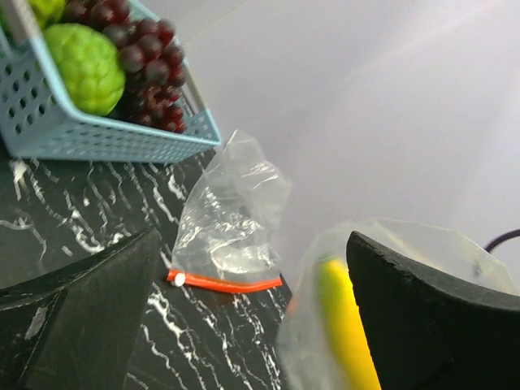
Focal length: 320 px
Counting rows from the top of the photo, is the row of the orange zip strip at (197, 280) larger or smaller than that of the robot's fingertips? larger
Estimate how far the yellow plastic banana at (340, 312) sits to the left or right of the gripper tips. 4.9 cm right
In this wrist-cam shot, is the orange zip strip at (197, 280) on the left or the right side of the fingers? left
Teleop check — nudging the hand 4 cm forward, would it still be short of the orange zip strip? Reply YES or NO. YES
